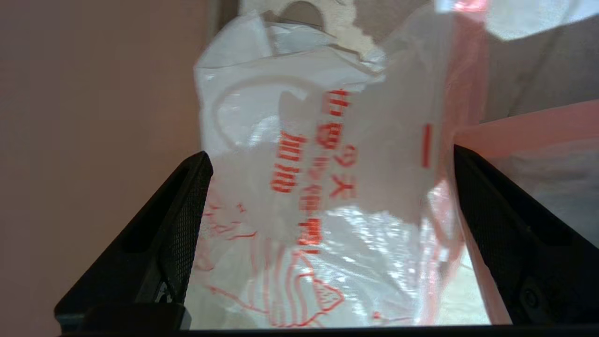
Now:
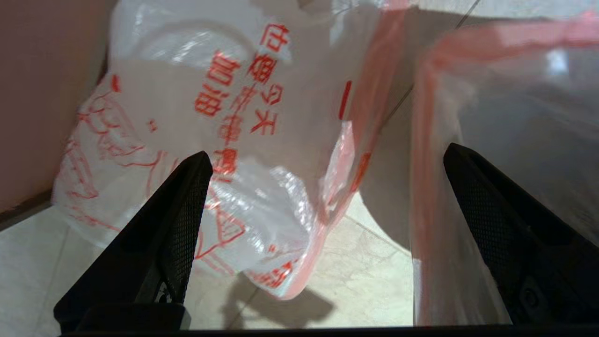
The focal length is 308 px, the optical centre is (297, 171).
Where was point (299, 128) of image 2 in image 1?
[381, 183]
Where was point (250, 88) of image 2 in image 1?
[321, 157]
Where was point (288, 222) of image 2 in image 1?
[389, 288]
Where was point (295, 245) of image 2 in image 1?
[401, 312]
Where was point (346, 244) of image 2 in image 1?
[471, 294]
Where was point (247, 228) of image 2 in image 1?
[345, 295]
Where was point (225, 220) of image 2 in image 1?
[322, 287]
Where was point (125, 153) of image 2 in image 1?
[228, 229]
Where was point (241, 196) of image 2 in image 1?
[333, 264]
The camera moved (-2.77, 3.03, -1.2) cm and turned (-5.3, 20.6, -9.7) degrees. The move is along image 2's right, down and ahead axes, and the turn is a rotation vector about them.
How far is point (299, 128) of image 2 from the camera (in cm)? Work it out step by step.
Match in image 1: (381, 183)
Lens distortion: small
With the camera's turn undone = (381, 183) rotated by (5.3, -20.6, 9.7) degrees = (268, 159)
Disparity in x = 268 - 299 = -31 px
Pixels from centre = 268 - 297 = -29 px
Depth = (focal length * move right - pixels from centre * move ahead) / disparity = (308 * (-2.77) - (-29) * (-1.2)) / (-31) = (-853.16 - 34.8) / (-31) = -887.96 / (-31) = 28.6 cm
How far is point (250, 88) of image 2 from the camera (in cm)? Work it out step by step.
Match in image 1: (321, 157)
Lens distortion: small
With the camera's turn undone = (321, 157) rotated by (5.3, -20.6, 9.7) degrees = (213, 122)
Disparity in x = 213 - 250 = -37 px
Pixels from centre = 213 - 297 = -84 px
Depth = (focal length * move right - pixels from centre * move ahead) / disparity = (308 * (-2.77) - (-84) * (-1.2)) / (-37) = (-853.16 - 100.8) / (-37) = -953.96 / (-37) = 25.8 cm
